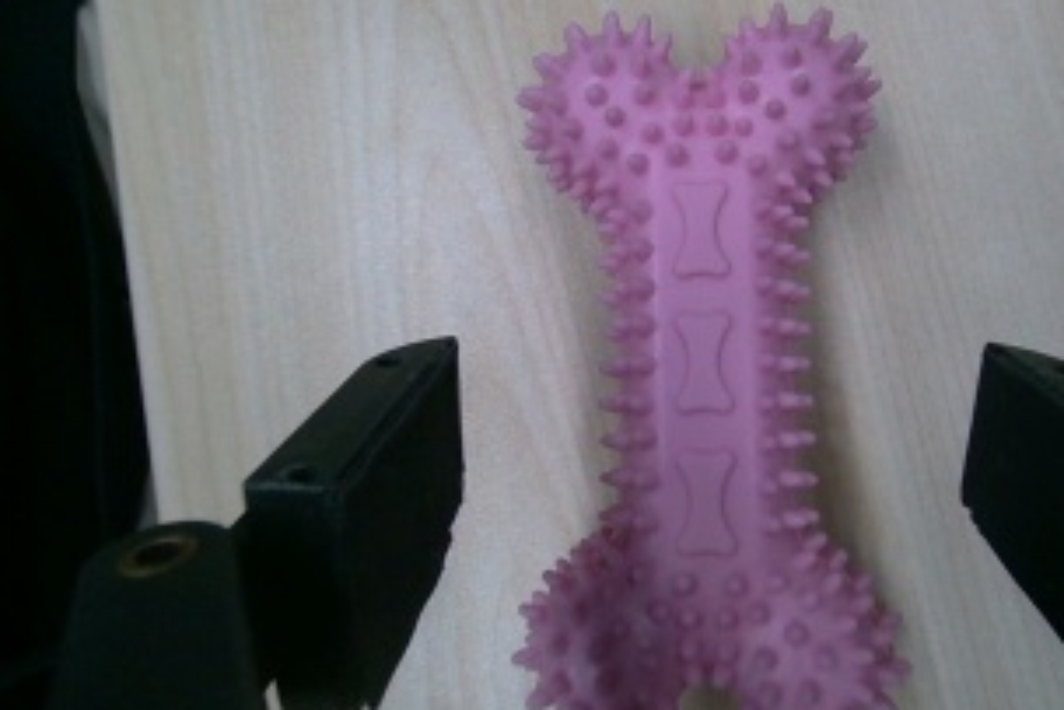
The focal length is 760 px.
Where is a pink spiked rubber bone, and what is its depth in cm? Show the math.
Position in the image: (708, 592)
Edge pixels: (701, 76), (710, 684)
Apparent size = √((710 - 701)² + (684 - 76)²) = 608 px
Actual size ≈ 9.4 cm
Depth = focal length × actual size / apparent size = 760 × 9.4 / 608 = 11.8 cm
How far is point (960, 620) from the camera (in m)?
0.134
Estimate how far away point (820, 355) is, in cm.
14.1
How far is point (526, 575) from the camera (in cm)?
14.2
